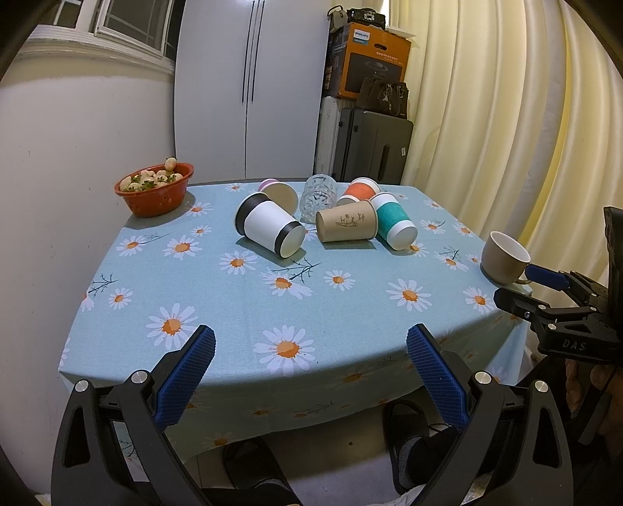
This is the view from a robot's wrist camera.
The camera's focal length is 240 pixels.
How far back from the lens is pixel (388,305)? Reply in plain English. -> Pixel (388,305) sits about 29.7 cm away.
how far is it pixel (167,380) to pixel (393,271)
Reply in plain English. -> Around 34.0 cm, point to point.
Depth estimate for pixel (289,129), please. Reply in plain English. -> Around 150.5 cm.
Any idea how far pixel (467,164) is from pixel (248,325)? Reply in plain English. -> My estimate is 121.1 cm.
